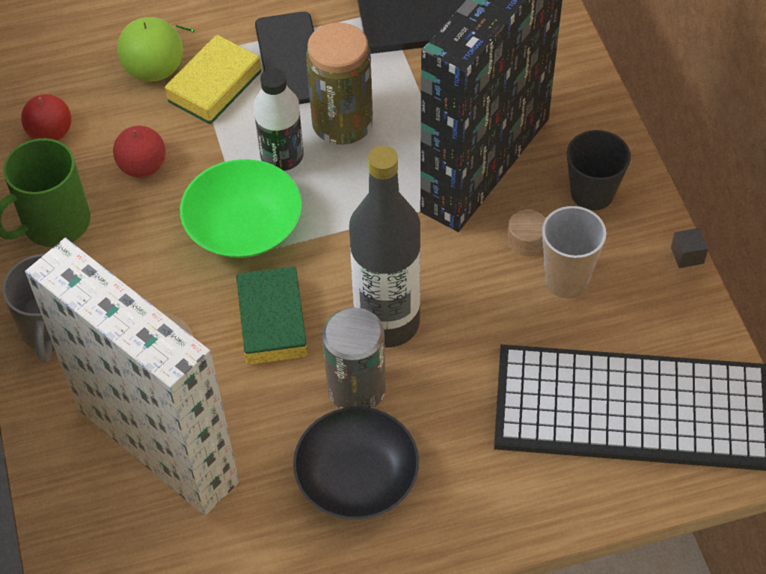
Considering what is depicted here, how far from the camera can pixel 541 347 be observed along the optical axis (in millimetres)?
1695

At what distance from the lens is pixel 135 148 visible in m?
1.815

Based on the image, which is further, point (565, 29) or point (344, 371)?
point (565, 29)

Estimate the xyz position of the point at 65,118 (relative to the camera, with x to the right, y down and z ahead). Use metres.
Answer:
(-0.397, -0.211, 1.865)

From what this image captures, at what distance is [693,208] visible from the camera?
2.144 meters

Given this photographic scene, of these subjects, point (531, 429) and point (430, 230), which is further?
point (430, 230)

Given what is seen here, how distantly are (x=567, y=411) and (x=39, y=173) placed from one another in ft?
2.284

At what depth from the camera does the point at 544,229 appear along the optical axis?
66.28 inches

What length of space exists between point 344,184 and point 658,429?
0.497 meters

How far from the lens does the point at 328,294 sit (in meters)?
1.758

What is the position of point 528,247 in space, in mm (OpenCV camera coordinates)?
(172, -47, 1766)

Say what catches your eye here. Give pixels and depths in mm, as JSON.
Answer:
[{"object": "block", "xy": [689, 247], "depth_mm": 1748}, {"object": "bowl", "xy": [240, 208], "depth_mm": 1825}]

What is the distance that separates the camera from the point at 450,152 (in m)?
1.689

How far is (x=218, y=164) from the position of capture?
1.817m

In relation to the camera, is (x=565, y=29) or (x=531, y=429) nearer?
(x=531, y=429)

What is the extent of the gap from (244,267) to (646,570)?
3.430 feet

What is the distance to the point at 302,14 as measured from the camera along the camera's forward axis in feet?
6.558

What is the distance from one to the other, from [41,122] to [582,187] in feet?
2.199
